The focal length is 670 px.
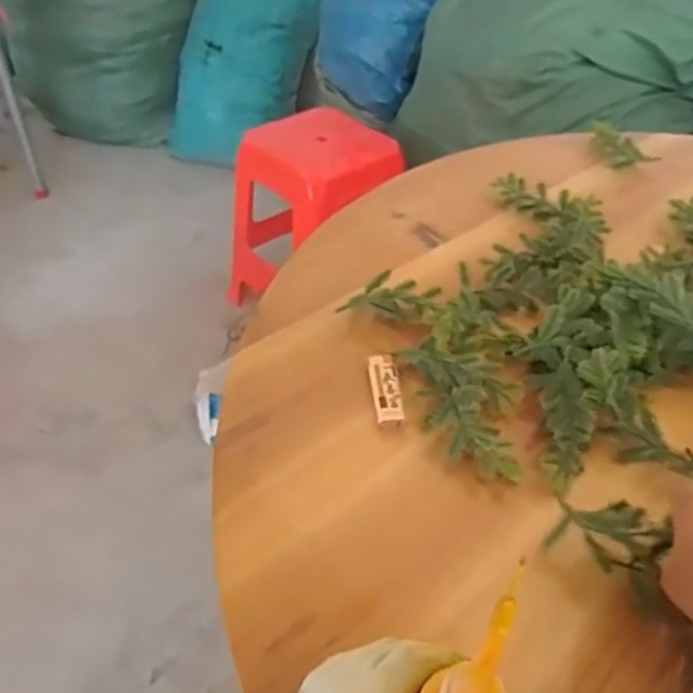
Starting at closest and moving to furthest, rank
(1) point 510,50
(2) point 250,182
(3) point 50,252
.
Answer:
(1) point 510,50
(2) point 250,182
(3) point 50,252

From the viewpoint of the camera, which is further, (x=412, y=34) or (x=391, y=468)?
(x=412, y=34)

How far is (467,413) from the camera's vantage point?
0.51 meters

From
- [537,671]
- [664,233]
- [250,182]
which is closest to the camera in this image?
[537,671]

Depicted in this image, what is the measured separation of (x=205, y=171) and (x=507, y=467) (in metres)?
2.08

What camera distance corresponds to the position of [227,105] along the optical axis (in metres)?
2.24

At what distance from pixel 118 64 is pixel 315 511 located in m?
2.32

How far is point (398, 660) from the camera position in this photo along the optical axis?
32.6 centimetres

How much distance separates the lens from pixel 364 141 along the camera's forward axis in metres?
1.55

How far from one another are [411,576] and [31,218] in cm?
199.9

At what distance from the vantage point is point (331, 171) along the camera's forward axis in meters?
1.47

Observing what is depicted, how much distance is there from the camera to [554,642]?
408 millimetres

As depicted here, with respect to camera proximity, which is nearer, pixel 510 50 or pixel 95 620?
pixel 95 620

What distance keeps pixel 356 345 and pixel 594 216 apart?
34.9cm

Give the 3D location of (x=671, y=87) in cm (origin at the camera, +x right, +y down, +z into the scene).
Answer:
(67.5, -53.5, 137.9)

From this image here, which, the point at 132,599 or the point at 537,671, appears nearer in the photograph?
the point at 537,671

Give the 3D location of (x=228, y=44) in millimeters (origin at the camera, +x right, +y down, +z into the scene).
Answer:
(-368, -948, 2193)

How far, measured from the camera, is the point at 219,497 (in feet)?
1.58

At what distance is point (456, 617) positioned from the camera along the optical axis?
1.370ft

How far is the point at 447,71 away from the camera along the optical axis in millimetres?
1551

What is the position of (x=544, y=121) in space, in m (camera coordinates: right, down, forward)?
(0.415, -0.469, 1.406)

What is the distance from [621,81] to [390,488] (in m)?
1.21

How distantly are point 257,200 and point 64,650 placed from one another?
3.510 ft
